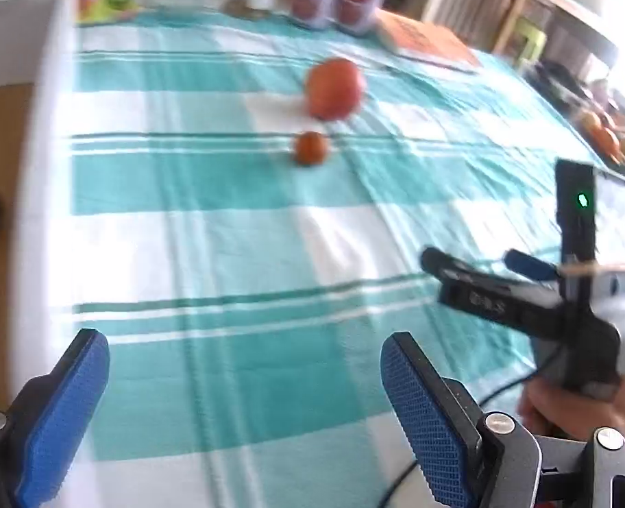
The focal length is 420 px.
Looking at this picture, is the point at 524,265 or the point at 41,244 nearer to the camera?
the point at 41,244

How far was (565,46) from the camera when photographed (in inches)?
105.66

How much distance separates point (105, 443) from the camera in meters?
0.190

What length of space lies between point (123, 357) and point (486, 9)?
98.99 inches

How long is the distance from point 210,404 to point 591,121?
1.055 m

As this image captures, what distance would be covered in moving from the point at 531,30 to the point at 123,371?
2.556m

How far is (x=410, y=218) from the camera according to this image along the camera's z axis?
38.0 cm

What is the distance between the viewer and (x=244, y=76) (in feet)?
1.500

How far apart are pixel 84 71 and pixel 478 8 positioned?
2.366 meters

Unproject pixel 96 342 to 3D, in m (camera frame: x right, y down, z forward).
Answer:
(-0.057, 0.025, 0.101)

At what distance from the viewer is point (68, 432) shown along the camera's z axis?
0.077 meters

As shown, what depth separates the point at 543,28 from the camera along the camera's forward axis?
2660 mm

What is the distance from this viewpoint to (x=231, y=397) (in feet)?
0.758

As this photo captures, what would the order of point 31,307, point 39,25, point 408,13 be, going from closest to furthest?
1. point 31,307
2. point 39,25
3. point 408,13

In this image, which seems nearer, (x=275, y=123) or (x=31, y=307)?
(x=31, y=307)

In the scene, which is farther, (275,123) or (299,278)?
(275,123)

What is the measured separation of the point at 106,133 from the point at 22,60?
0.436 ft

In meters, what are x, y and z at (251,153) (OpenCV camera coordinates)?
(-0.054, -0.090, 0.370)

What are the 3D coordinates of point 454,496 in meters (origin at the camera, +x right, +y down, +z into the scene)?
(0.031, 0.049, 0.073)

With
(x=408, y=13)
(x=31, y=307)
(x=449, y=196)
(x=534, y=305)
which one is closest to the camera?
(x=31, y=307)

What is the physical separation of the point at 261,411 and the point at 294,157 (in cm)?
23.6

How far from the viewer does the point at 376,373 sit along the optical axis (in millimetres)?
269

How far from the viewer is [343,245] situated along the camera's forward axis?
333 millimetres
